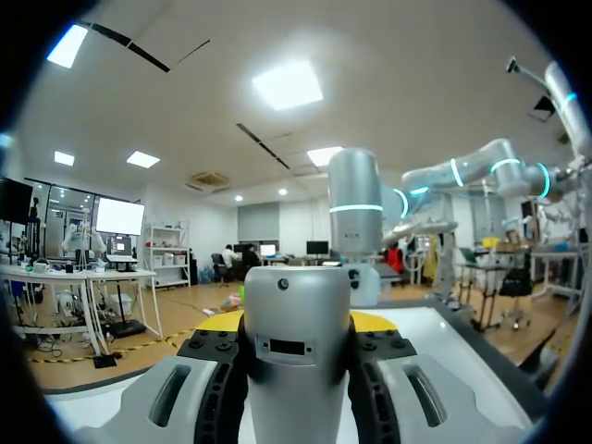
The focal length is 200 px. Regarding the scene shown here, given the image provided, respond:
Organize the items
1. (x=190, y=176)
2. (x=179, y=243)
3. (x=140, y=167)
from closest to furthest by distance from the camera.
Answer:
(x=140, y=167)
(x=190, y=176)
(x=179, y=243)

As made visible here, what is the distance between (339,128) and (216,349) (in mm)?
2914

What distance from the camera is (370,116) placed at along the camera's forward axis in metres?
2.161

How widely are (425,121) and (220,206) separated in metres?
5.596

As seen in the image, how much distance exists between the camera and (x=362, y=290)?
31.0cm

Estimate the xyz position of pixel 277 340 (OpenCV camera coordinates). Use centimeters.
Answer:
(-0.9, 4.6, 7.0)

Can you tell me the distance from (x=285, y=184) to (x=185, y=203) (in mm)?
2772

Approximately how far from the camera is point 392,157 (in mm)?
3259

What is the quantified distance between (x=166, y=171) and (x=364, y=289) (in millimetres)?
4427

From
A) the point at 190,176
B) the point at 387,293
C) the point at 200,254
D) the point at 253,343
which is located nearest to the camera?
the point at 253,343

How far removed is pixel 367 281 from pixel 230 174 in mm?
4174

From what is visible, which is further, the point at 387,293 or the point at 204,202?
the point at 204,202

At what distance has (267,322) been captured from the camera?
0.072m

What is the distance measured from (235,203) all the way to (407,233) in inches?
199.80

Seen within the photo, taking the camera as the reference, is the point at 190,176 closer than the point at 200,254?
Yes

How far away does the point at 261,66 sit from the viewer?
1378mm

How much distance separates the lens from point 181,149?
104.99 inches

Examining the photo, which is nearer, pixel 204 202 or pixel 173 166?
pixel 173 166

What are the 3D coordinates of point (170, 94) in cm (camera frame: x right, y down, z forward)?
(-147.8, -152.4, 146.7)

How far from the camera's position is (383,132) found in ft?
8.260

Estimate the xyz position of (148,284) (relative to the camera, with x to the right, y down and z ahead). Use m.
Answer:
(-3.545, 1.307, 3.424)

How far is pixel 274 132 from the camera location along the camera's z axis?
2.586 meters

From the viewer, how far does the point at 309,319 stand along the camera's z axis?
0.070 metres
